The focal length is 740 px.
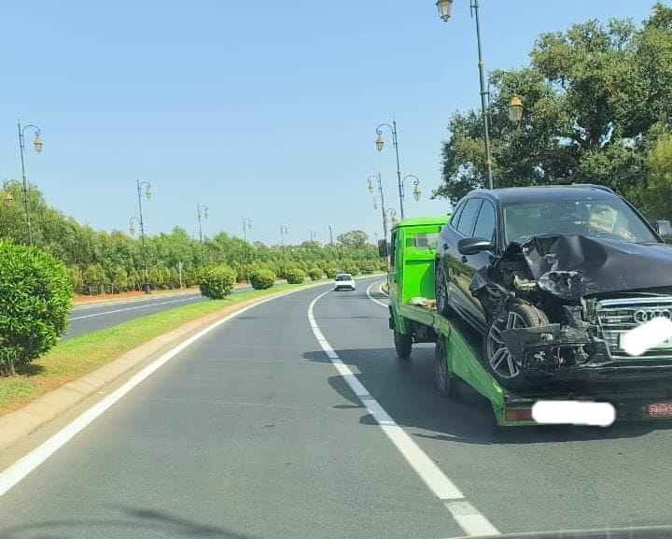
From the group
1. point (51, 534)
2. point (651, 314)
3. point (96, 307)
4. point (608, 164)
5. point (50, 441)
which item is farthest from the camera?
point (96, 307)

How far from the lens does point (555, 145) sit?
3856 centimetres

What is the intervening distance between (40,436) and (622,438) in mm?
5493

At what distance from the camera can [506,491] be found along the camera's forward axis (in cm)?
504

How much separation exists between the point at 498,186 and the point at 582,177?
4121 millimetres

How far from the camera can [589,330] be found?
5793mm

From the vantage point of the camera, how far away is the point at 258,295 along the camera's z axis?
156 ft

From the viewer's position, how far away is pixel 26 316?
9.52 m

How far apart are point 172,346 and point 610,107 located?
28.0 metres

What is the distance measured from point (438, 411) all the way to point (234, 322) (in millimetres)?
17459

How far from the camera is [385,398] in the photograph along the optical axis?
350 inches

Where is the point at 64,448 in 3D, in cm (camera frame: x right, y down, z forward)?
(-249, 165, 679)

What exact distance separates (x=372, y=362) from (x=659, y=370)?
695cm

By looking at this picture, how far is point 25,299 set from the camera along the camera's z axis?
9516mm

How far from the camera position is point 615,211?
7.76m

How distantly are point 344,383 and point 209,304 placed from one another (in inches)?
928

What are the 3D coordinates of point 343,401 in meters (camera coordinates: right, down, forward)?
(0.10, 1.58, 8.88)

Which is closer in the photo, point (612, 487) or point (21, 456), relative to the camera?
point (612, 487)

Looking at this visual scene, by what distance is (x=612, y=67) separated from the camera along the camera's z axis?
3597cm

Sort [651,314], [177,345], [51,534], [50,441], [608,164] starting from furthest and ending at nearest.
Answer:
[608,164]
[177,345]
[50,441]
[651,314]
[51,534]

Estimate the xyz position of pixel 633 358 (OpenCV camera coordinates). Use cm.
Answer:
(233, 69, 578)

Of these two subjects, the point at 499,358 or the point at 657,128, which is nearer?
the point at 499,358

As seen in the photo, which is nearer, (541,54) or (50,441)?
(50,441)
